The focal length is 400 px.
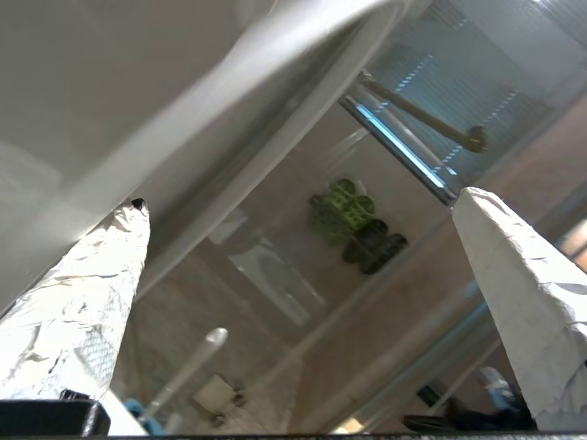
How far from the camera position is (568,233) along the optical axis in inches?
44.73

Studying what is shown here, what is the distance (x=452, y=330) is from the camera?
49.20 inches

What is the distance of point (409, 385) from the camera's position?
1254 mm

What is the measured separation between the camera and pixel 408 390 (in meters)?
1.252
